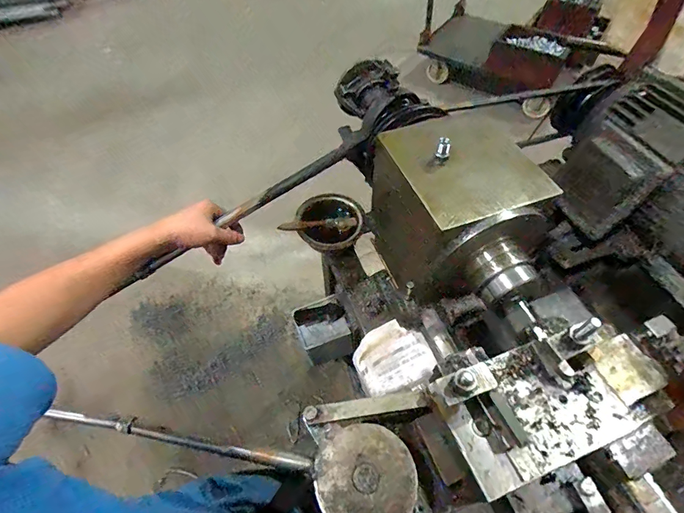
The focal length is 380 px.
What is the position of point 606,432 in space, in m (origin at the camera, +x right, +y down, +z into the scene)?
(0.259, 0.172, 0.369)

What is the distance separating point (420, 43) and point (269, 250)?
1.73 meters

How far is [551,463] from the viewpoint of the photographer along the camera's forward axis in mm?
355

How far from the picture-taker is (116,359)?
132.9 cm

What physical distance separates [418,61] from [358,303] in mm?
2248

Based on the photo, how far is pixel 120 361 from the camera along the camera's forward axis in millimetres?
1331

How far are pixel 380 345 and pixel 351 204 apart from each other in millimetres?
282

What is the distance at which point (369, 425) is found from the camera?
399 mm

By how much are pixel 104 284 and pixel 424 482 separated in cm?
43.3

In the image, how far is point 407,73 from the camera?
2.46 m

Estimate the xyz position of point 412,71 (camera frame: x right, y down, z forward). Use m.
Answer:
(0.462, -1.210, 2.467)

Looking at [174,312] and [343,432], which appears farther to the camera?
[174,312]

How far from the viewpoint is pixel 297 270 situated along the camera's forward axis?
5.194ft

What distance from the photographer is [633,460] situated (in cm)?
40.6

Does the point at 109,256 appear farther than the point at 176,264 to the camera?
No

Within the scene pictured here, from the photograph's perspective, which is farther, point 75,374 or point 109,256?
point 75,374

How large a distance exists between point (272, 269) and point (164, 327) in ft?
1.49

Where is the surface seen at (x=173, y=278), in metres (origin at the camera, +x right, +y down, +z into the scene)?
(-0.655, 0.087, 1.466)

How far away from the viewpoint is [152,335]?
4.519 ft

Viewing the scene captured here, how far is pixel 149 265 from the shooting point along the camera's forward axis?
0.49m

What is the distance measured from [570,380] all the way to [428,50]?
2461 millimetres

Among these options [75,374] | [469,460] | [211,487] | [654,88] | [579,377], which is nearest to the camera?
[469,460]

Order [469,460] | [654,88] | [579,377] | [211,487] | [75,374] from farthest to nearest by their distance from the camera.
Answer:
[75,374]
[654,88]
[211,487]
[579,377]
[469,460]
